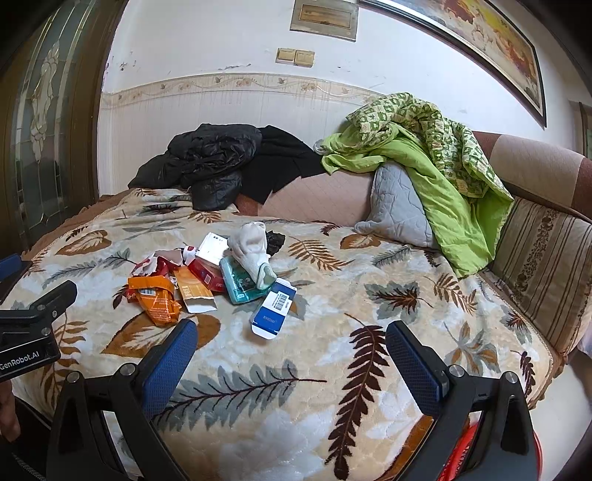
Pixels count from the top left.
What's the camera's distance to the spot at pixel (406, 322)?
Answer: approximately 338 millimeters
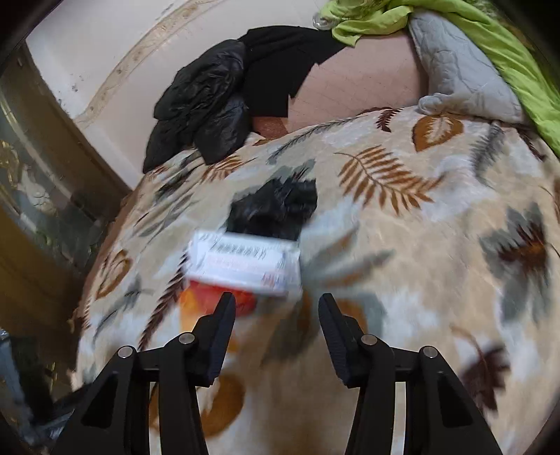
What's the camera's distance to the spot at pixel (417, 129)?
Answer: approximately 288 millimeters
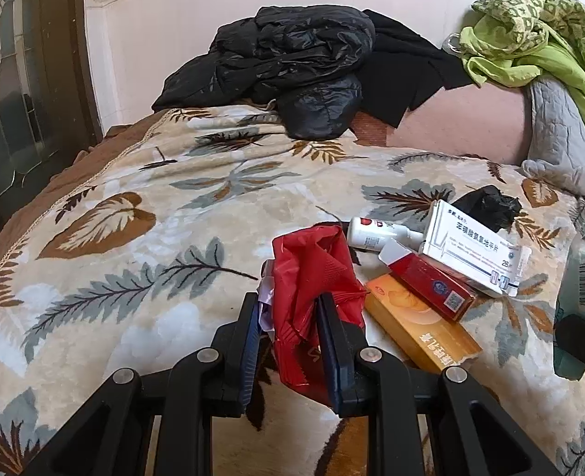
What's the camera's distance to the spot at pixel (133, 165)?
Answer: approximately 418 millimeters
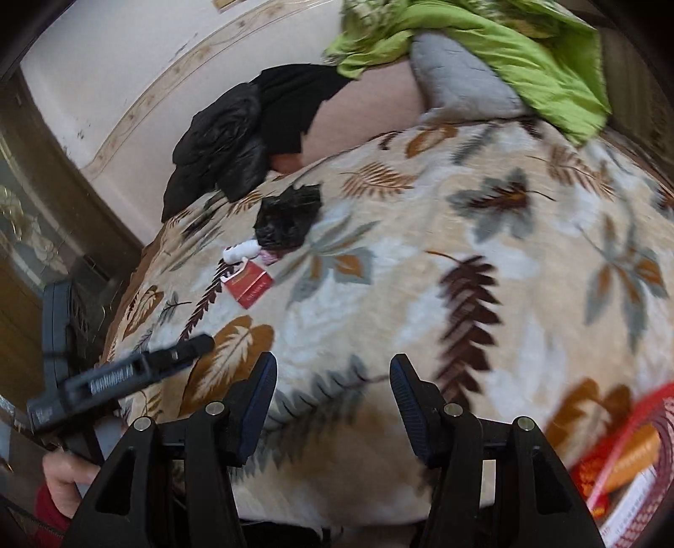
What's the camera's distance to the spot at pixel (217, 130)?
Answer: approximately 583 millimeters
